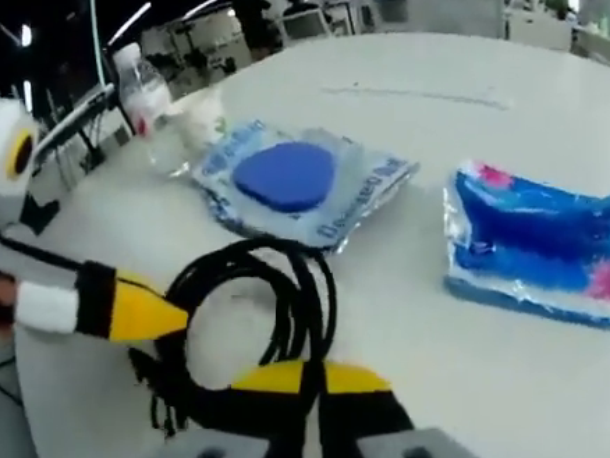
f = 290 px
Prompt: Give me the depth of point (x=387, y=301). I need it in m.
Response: approximately 0.152 m

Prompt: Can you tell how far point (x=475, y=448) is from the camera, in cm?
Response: approximately 8.3 cm

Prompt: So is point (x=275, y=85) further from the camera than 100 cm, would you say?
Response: no

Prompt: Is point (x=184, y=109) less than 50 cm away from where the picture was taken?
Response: yes

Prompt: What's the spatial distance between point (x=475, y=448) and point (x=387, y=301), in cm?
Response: approximately 9.3 cm

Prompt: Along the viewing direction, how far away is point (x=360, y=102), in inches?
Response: approximately 14.3 in

